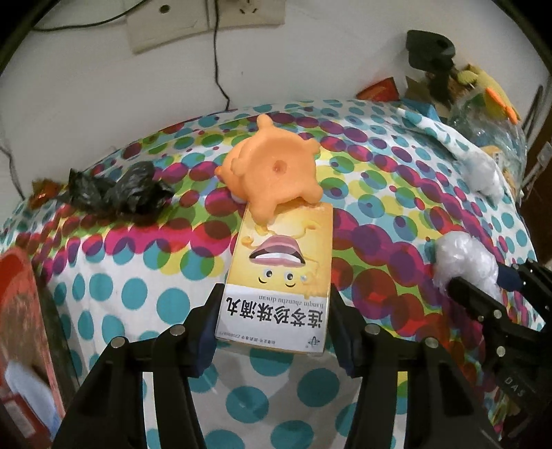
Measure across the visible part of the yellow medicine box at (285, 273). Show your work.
Physical size ≈ 5.2 cm
Endpoints: (231, 265), (330, 281)
Apparent size = √((330 - 231)² + (281 - 265)²) = 100 px
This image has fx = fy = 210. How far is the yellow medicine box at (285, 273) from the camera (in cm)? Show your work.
Distance = focal length · physical size / apparent size = 210 · 5.2 / 100 = 10.9 cm
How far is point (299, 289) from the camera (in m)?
0.103
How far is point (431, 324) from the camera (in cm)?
10.9
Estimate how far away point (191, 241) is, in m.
0.143
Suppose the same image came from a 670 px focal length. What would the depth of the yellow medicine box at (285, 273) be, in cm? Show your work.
Distance = focal length · physical size / apparent size = 670 · 5.2 / 100 = 34.8 cm
